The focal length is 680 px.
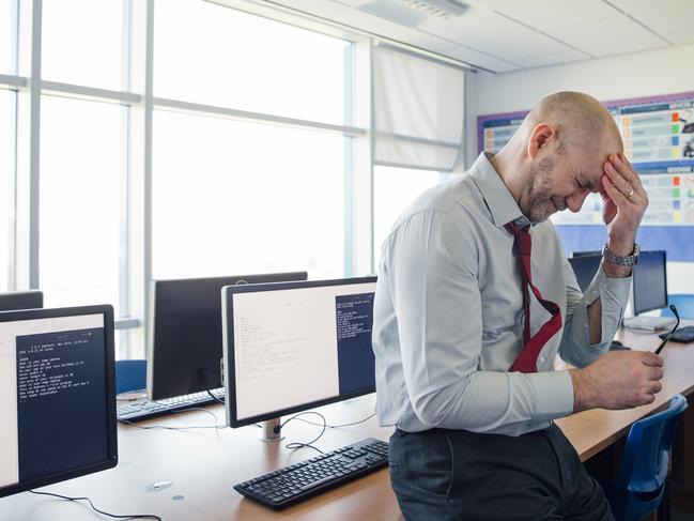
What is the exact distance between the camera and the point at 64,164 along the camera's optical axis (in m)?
3.57

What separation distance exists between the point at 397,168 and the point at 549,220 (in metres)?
3.94

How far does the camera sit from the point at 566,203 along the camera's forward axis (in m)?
1.44

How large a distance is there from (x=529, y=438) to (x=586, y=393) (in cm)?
18

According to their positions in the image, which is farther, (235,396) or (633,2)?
(633,2)

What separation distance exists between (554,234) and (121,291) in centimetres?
284

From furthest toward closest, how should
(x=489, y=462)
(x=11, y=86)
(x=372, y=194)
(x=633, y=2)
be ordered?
(x=372, y=194)
(x=633, y=2)
(x=11, y=86)
(x=489, y=462)

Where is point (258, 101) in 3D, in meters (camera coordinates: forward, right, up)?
(4.45, -0.58, 1.05)

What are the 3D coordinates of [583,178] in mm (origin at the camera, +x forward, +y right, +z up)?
(1388, 485, 169)

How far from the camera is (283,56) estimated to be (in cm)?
464

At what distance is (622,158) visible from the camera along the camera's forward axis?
141cm

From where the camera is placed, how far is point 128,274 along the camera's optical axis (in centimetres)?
385

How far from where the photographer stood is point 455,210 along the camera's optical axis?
52.7 inches

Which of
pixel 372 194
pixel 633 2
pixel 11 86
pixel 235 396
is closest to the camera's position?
pixel 235 396

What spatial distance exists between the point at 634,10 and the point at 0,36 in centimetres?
360

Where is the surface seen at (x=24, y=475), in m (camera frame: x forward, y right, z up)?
(1.24, -0.59, -0.39)

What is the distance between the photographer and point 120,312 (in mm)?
3852

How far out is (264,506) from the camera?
1416mm

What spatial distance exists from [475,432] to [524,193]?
505mm

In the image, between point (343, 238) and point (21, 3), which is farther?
point (343, 238)

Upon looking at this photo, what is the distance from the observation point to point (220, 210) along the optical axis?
4273 millimetres

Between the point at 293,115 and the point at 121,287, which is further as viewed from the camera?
the point at 293,115

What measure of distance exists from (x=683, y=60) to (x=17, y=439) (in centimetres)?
515
